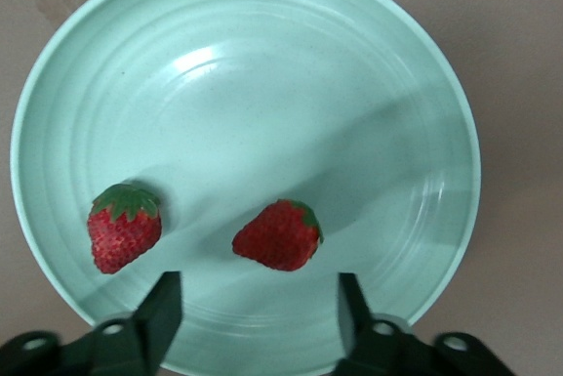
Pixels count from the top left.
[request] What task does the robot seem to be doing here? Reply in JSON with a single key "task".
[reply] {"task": "picking up strawberries from a plate or placing them on it"}
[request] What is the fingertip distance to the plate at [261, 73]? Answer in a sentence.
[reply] The plate at [261, 73] is located 9.4 cm from the end effector's fingertips.
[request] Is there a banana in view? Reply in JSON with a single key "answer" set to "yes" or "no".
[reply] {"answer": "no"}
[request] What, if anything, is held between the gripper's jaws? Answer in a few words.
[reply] Nothing, the jaws are empty
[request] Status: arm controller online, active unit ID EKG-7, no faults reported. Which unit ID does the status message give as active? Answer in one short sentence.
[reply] The active unit ID is EKG-7.
